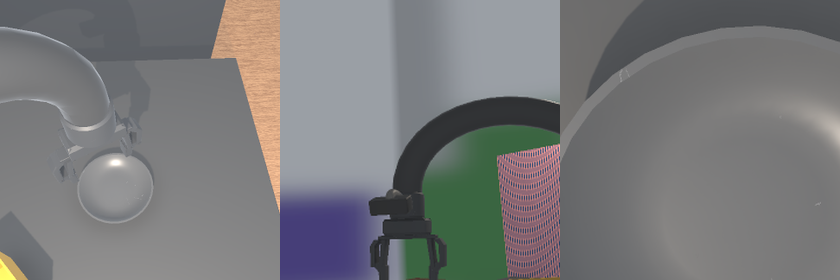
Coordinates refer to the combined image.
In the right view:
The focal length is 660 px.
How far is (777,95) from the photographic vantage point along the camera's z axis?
0.660 ft

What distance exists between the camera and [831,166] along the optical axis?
210 mm

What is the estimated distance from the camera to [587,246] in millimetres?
208

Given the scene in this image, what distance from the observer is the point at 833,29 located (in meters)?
0.20

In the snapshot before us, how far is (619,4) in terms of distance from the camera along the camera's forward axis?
0.20m

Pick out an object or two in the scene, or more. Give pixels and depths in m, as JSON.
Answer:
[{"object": "bowl", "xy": [748, 220], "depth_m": 0.215}]

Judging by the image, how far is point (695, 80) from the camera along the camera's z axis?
195 millimetres

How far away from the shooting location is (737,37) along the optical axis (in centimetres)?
18.0
